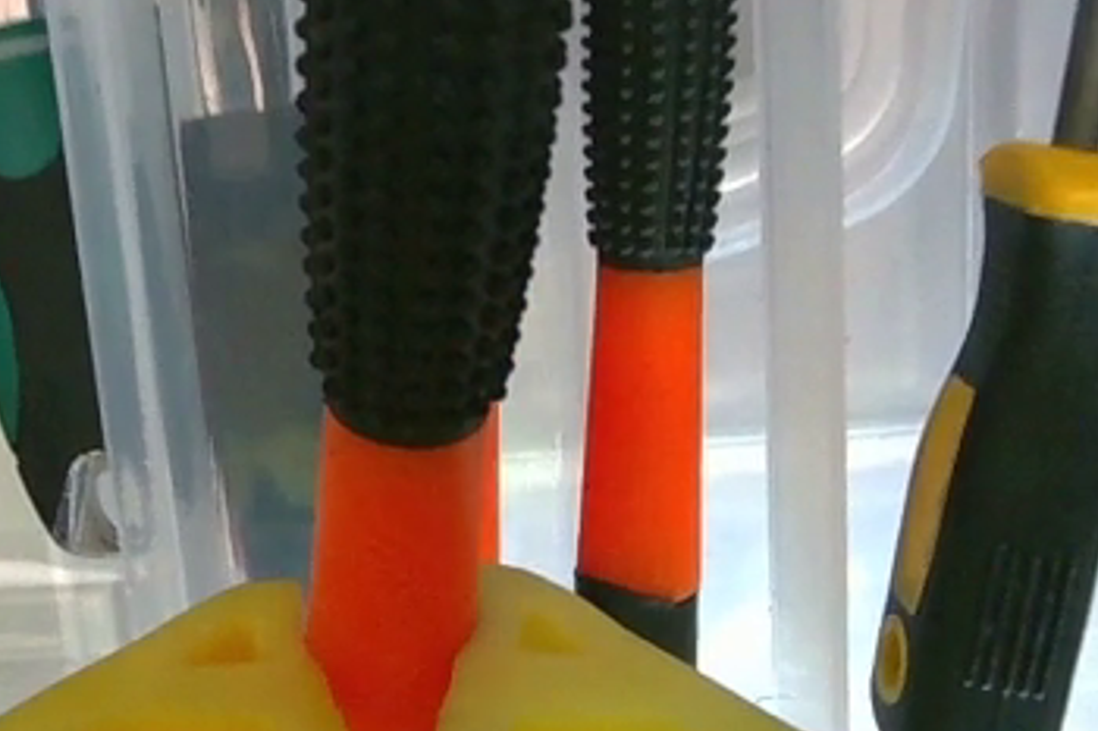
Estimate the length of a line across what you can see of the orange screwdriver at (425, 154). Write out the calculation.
True span ≈ 1.5 cm
Opposite edges: (303, 147), (550, 162)
Span in the image = sqrt((550 - 303)^2 + (162 - 147)^2) = 247 px
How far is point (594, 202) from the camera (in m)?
0.113
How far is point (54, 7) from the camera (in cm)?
14.2
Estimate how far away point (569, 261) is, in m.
0.231
